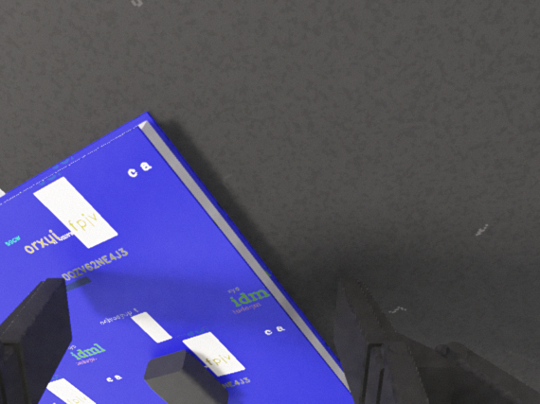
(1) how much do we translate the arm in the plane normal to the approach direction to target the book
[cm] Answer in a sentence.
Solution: That's 2.4 centimeters to the left and 0.9 centimeters up.
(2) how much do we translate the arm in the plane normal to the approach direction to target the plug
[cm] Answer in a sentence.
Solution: That's 0.8 centimeters to the left and 3.5 centimeters down.
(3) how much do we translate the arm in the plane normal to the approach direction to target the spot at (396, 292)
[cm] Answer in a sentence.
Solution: That's 6.9 centimeters to the right and 0.2 centimeters up.
